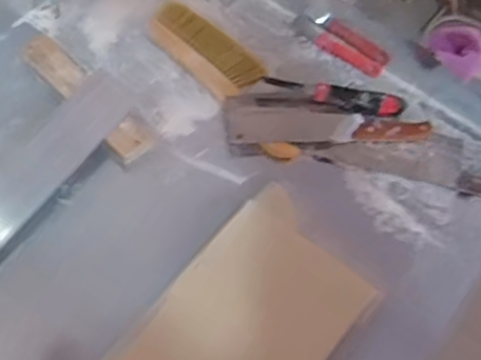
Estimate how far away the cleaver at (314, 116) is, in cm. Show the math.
Opposite edges: (223, 121), (428, 123)
Actual size across the line of sight ≈ 31.0 cm
Size in the image = sqrt((428 - 223)^2 + (123 - 121)^2) = 205 px
Focal length ≈ 610 px
Distance from the camera = focal length * actual size / size in the image = 610 * 31.0 / 205 = 92.2 cm
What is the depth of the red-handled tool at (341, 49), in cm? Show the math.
Opposite edges: (298, 16), (383, 71)
Actual size across the line of sight ≈ 16.8 cm
Size in the image = sqrt((383 - 298)^2 + (71 - 16)^2) = 101 px
Distance from the camera = focal length * actual size / size in the image = 610 * 16.8 / 101 = 101.5 cm
